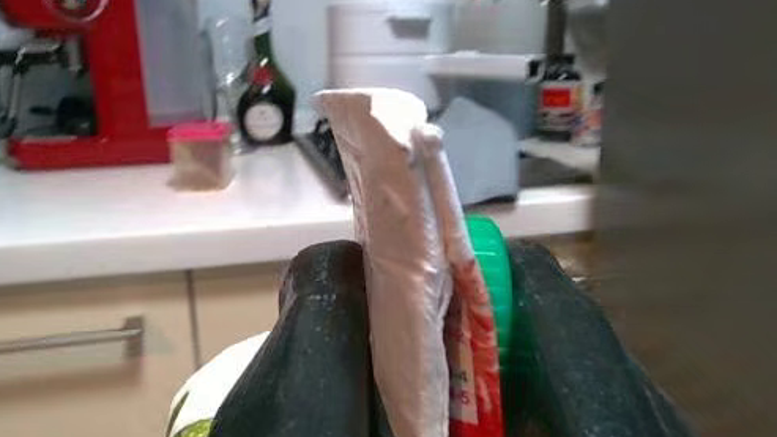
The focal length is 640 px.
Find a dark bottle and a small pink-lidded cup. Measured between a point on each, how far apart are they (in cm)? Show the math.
Dark bottle: at (263, 79), depth ≈ 98.3 cm
Small pink-lidded cup: at (199, 156), depth ≈ 69.5 cm
Difference in the image plane ≈ 14.1 cm
Depth difference = 98.3 - 69.5 = 28.8 cm
Distance = √(difference in the image plane² + depth difference²) = √(14.1² + 28.8²) = 32.1 cm
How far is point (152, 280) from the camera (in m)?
0.562
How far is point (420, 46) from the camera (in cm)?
88.2
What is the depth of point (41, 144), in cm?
83.4
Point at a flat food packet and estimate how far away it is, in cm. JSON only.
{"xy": [412, 346], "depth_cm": 6.3}
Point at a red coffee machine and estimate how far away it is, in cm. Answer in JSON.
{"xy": [82, 57], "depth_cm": 84.3}
